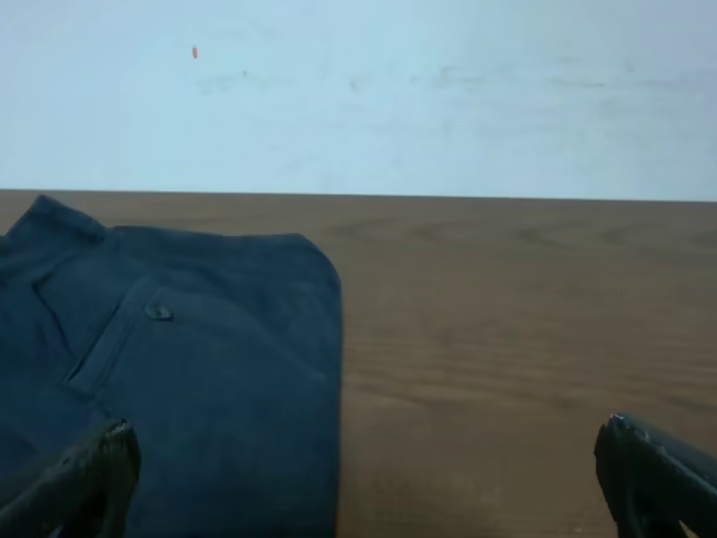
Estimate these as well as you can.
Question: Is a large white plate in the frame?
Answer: no

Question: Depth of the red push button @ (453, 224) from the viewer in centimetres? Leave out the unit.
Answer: not in frame

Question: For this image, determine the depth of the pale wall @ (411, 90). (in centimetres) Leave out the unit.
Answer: 54.8

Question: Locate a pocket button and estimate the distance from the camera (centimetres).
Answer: (159, 313), 27.8 centimetres

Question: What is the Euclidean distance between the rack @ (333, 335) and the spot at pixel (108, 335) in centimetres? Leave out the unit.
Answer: no rack visible

